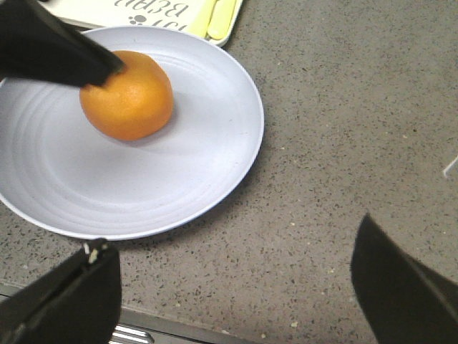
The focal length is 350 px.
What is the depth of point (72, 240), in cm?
26.0
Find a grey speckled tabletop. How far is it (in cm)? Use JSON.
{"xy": [343, 143], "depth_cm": 32.5}
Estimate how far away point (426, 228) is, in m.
0.28
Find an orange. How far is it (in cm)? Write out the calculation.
Position in the image: (129, 100)
Edge pixels: (101, 131), (159, 66)
Apparent size = √((159 − 101)² + (131 − 66)²) = 87 px
Actual size ≈ 7.2 cm
Distance = focal length × actual size ÷ apparent size = 350 × 7.2 ÷ 87 = 29.0 cm
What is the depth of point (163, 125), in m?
0.30
